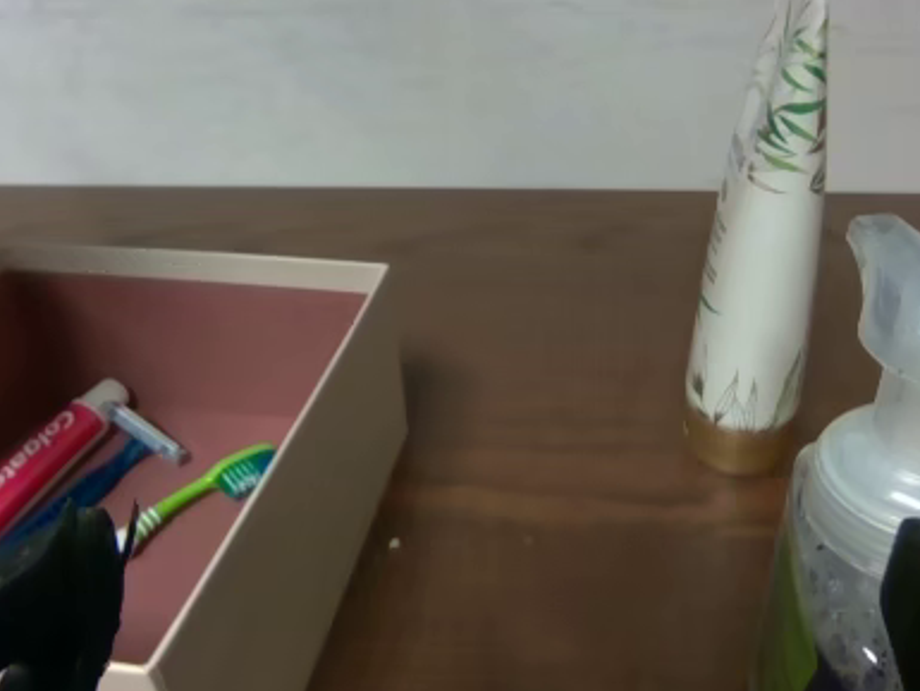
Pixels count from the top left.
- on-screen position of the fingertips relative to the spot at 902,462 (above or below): below
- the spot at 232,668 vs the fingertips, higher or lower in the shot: lower
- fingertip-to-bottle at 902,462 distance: 4.2 inches
